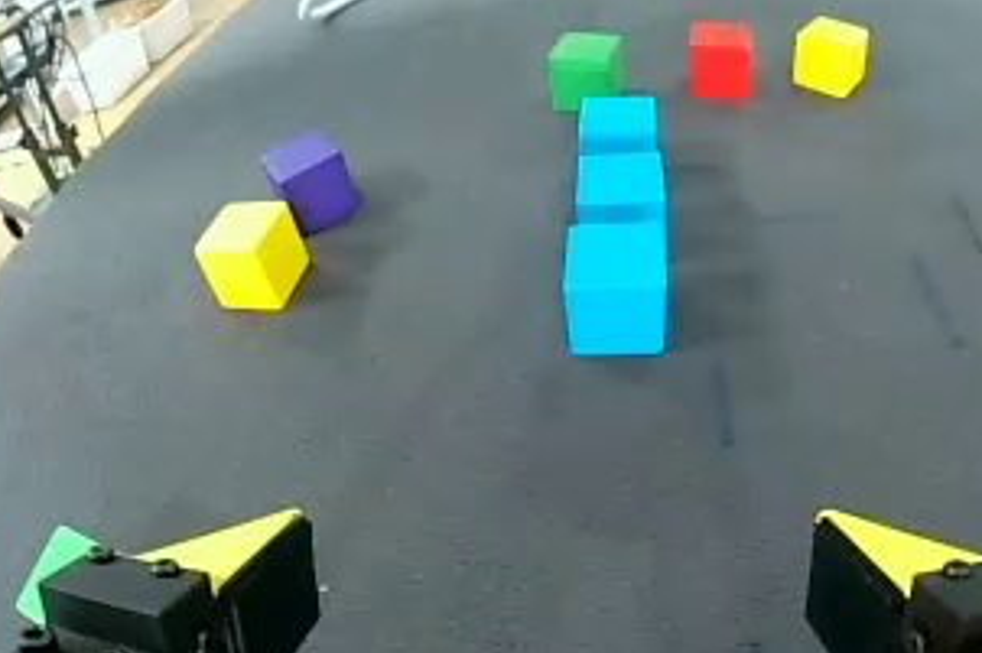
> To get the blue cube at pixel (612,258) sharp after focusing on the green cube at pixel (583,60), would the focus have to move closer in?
Yes.
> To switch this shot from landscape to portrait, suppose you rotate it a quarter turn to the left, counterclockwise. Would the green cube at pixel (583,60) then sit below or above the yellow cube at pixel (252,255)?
Above.
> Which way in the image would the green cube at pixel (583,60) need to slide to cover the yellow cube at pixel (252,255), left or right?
Left.
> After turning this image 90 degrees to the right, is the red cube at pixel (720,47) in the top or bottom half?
Bottom.
